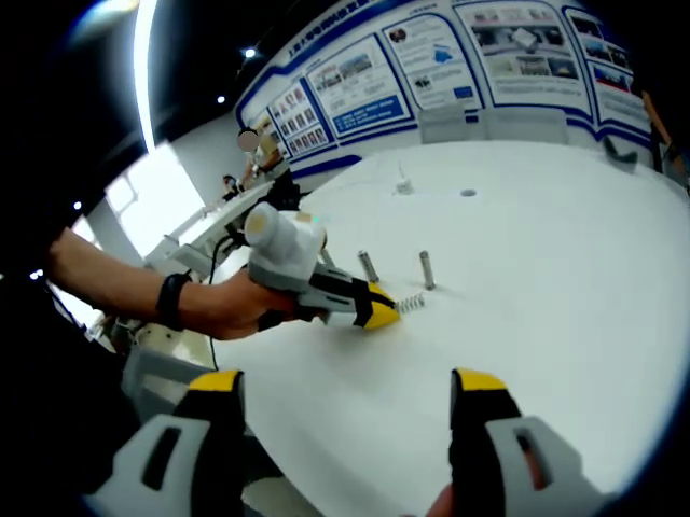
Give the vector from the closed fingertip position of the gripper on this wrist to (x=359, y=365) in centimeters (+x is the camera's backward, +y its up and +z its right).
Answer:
(-12.1, -5.3, 0.9)

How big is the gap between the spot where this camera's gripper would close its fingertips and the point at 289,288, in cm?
11.0

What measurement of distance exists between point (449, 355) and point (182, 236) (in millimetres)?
3530

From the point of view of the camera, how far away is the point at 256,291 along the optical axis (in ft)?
0.667

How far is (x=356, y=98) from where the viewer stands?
6.661 ft

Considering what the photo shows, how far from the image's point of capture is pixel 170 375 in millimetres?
243

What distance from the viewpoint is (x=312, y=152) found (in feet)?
10.273

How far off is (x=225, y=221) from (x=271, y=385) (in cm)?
194.4

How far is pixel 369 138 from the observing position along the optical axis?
2.377 metres

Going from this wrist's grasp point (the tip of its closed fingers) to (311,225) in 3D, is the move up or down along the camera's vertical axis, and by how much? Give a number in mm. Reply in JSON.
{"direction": "up", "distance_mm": 99}

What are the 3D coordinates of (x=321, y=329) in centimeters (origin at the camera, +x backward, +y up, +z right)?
(-31.6, -8.9, -3.8)

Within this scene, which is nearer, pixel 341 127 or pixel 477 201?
pixel 477 201

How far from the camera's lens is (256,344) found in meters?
0.343

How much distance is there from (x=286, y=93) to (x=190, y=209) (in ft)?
8.860

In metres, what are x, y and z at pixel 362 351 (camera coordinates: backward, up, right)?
(-0.260, -0.102, 0.017)

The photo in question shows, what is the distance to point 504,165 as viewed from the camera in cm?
50.0

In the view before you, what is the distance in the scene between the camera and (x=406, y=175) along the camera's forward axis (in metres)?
0.684

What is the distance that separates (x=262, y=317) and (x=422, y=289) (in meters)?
0.208

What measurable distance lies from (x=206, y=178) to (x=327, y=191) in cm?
401.1

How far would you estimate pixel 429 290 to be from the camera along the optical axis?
0.292 meters

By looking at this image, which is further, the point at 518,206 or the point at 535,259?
the point at 518,206

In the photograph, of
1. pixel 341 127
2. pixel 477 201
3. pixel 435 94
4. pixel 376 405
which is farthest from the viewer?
pixel 341 127

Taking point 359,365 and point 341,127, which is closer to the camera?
point 359,365

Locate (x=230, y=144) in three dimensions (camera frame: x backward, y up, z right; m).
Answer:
(-3.695, 2.508, -2.425)

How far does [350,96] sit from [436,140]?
1.207 metres

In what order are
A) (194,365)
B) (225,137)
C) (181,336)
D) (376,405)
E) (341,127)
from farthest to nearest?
(225,137), (341,127), (181,336), (194,365), (376,405)

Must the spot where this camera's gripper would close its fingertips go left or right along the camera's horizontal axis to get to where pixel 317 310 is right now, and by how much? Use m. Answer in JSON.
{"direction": "left", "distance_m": 0.036}
